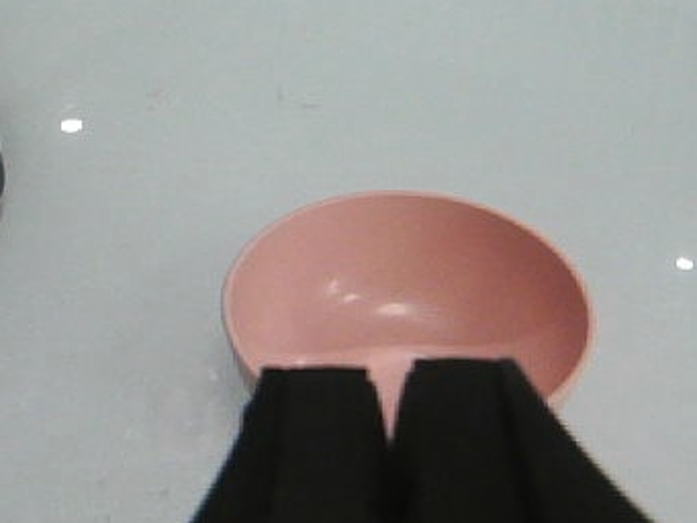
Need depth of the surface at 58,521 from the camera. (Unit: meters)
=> Around 0.363 m.
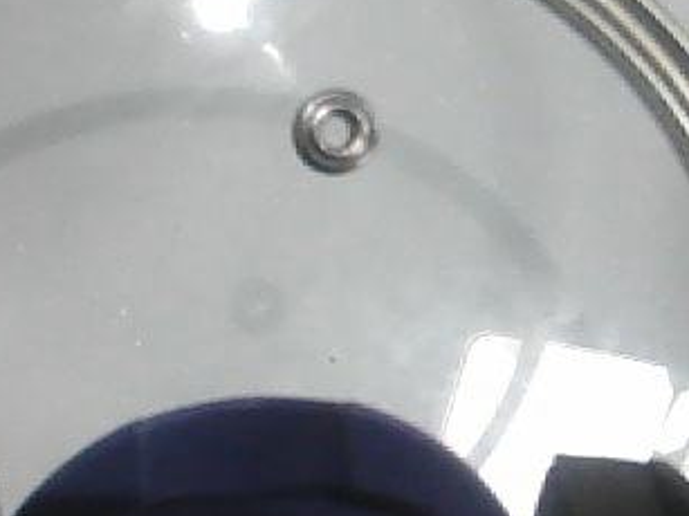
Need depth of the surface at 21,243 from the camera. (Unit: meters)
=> Around 0.207 m.
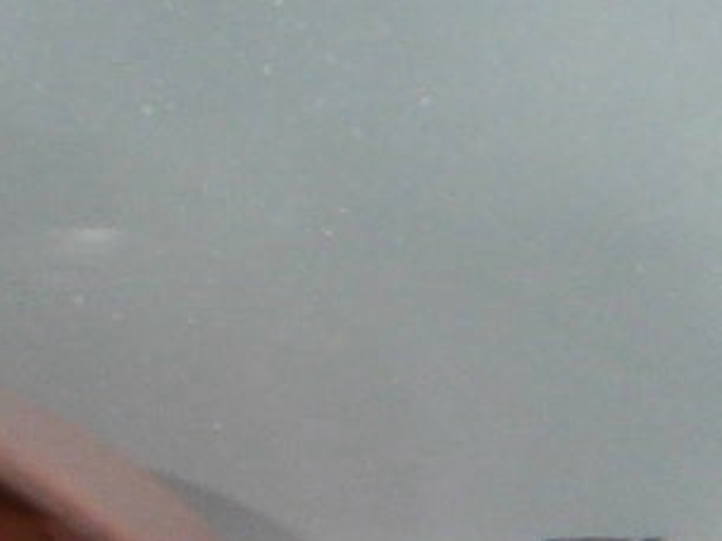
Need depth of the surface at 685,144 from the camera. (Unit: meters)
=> Around 0.147 m.
